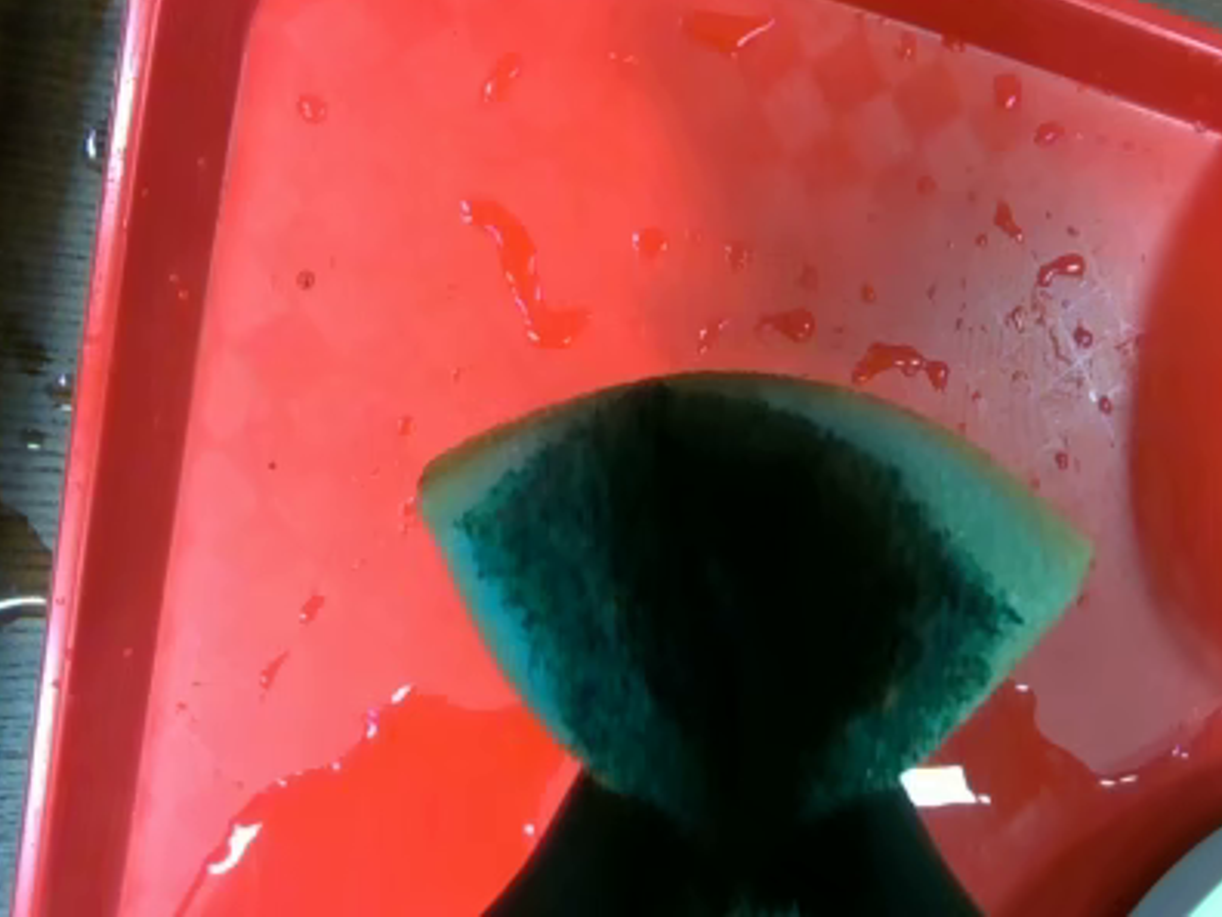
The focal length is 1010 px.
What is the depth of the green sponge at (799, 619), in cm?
6.7
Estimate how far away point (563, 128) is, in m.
0.173
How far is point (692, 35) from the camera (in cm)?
17.6
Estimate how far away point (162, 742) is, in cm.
17.8
